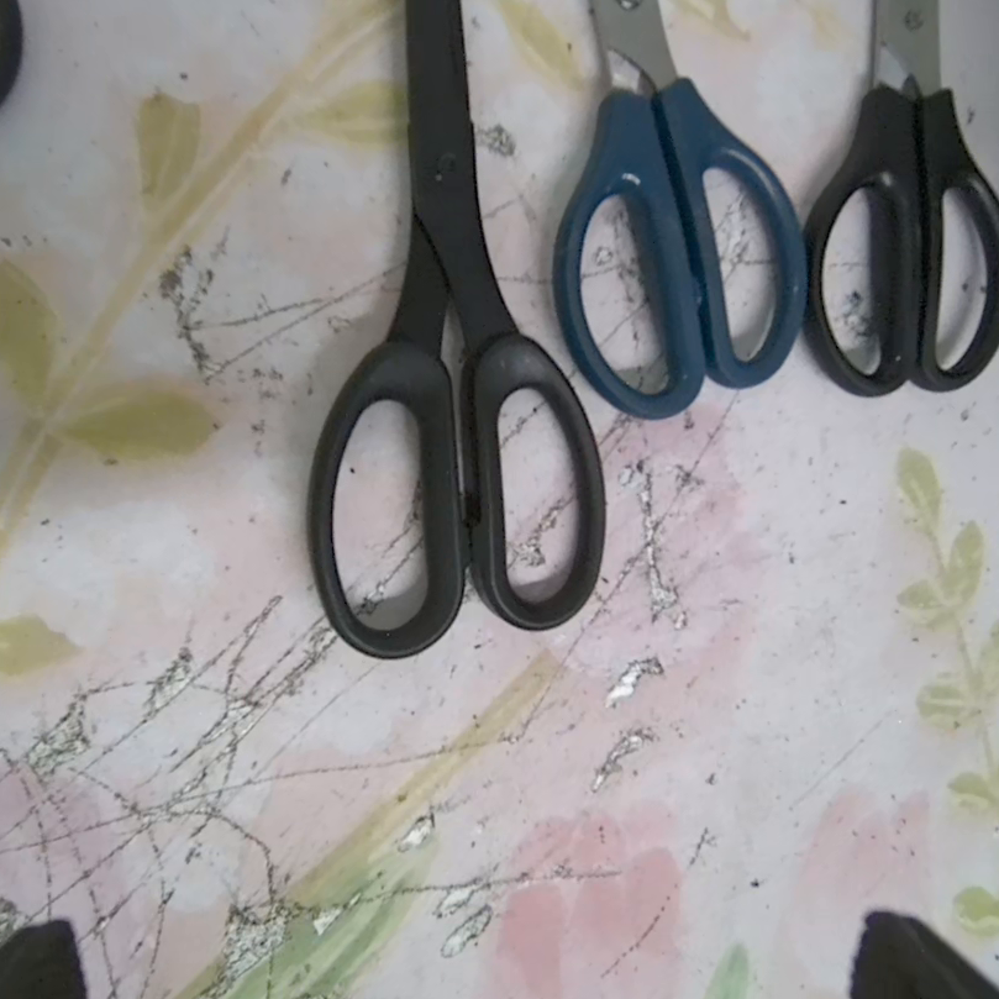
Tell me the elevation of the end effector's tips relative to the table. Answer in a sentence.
The fingertips are 10.2cm off the table.
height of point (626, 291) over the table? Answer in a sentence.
Measured up from the table, point (626, 291) is at 0.0cm.
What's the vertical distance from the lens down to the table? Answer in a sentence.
The lens's height over the table is 18.6cm.
